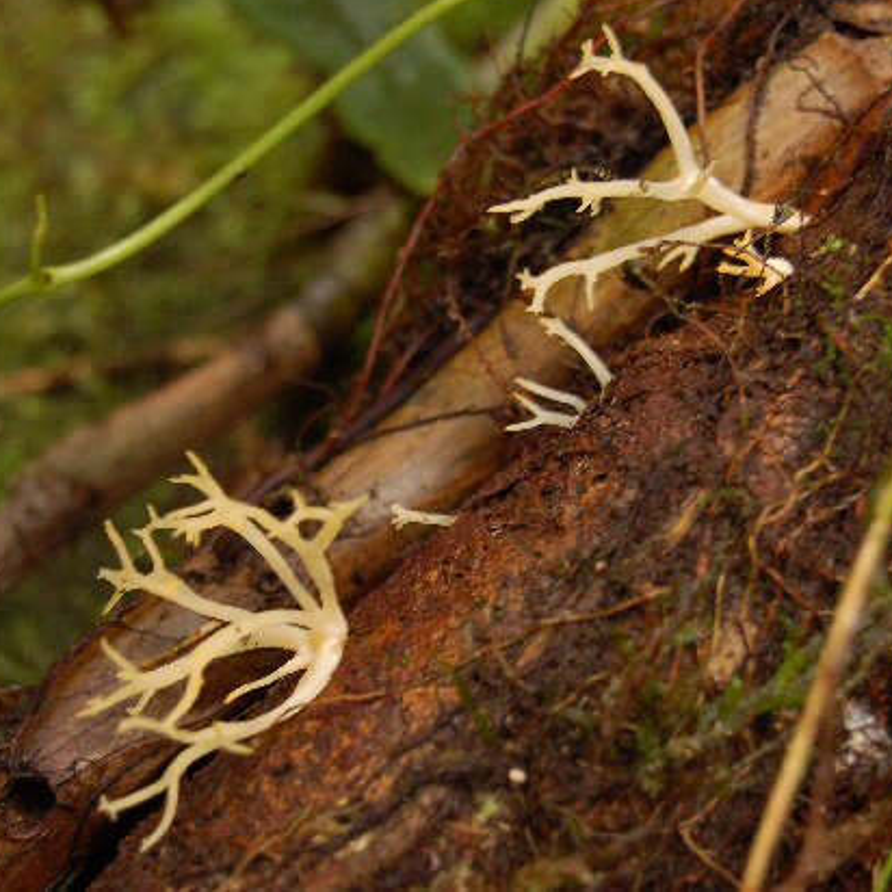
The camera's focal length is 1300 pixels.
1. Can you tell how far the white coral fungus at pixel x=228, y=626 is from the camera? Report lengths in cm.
about 15.7 centimetres
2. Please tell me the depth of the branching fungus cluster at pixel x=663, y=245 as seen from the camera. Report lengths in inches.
about 6.8 inches
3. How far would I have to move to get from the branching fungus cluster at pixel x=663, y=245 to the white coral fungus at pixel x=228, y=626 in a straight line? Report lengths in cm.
about 7.5 centimetres
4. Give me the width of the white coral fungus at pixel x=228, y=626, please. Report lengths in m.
about 0.031 metres
